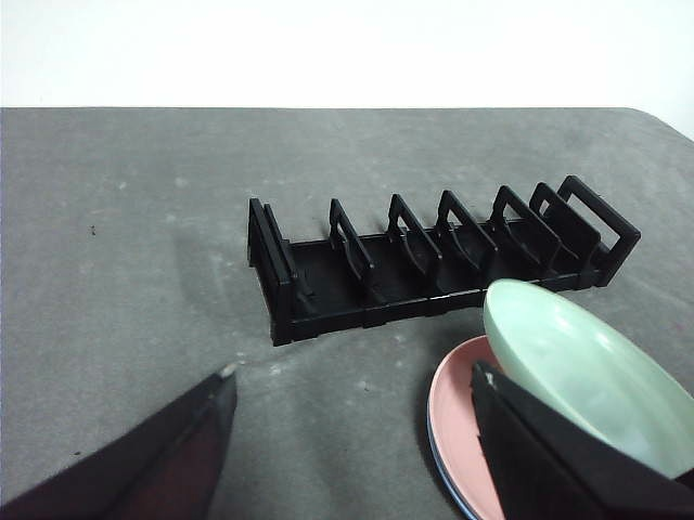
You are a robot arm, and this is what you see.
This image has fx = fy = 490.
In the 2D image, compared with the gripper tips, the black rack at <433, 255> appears higher.
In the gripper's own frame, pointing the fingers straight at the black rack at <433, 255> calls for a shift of 7 cm to the right and 9 cm down.
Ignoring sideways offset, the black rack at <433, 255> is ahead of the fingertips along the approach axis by 33 cm.
